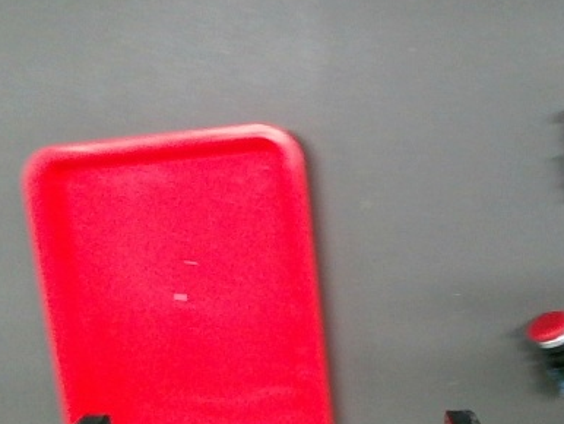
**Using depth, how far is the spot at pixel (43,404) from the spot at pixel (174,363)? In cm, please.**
Around 16.0 cm.

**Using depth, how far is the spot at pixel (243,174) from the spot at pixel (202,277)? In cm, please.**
Around 10.8 cm.

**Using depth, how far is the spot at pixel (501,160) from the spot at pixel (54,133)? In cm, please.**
Around 42.4 cm.

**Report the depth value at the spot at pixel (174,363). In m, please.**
Around 0.572 m.

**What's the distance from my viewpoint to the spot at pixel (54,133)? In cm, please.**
Around 56.9 cm.

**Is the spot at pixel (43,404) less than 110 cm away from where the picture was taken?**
Yep.

